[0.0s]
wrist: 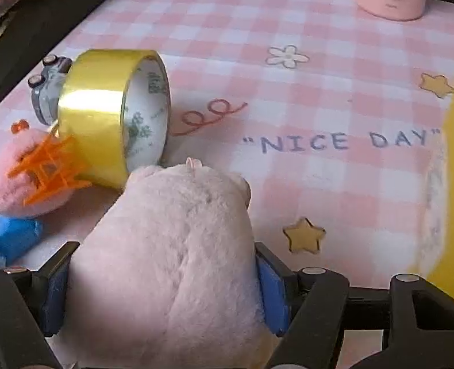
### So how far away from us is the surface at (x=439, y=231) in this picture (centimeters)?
20.9 centimeters

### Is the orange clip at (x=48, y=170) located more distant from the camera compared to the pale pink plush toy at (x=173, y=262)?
Yes

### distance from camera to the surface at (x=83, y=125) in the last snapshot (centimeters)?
23.3 centimeters

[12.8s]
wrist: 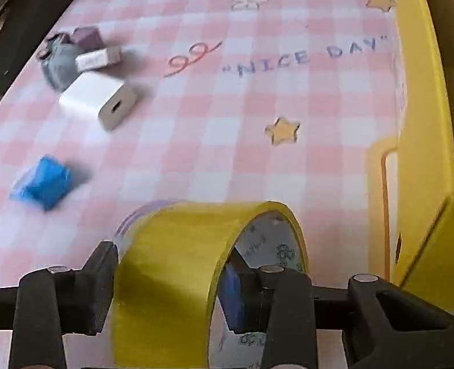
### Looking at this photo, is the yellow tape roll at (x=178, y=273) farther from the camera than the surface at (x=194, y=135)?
No

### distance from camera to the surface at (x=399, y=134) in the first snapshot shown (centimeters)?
30.9 centimeters

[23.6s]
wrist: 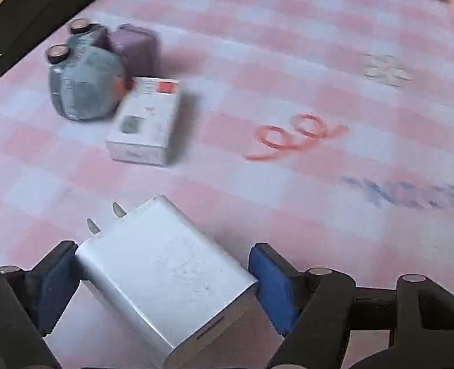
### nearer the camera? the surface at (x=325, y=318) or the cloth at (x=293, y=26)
The surface at (x=325, y=318)

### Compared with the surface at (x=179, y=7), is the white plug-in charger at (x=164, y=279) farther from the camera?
No

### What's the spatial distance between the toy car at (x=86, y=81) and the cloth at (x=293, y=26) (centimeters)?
17.4 centimeters

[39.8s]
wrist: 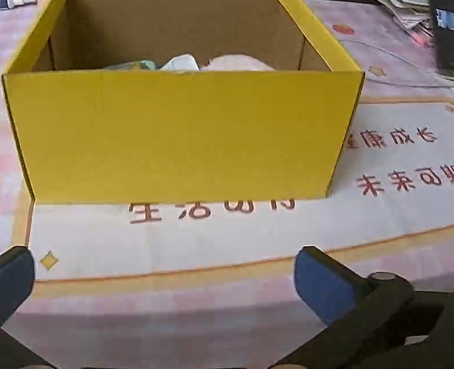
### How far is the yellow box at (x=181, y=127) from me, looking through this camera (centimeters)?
28.4 centimeters

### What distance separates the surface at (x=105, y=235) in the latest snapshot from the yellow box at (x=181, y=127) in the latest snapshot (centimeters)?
9.8 centimeters

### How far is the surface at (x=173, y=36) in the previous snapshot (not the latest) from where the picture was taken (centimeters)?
29.9 centimeters

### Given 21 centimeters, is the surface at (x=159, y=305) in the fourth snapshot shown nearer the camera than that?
No

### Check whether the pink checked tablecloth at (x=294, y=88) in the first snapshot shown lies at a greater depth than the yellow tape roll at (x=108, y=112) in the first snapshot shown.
Yes

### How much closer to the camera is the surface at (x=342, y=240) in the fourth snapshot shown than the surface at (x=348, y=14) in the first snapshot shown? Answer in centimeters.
9.9 centimeters

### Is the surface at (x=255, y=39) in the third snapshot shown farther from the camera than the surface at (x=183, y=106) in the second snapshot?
No

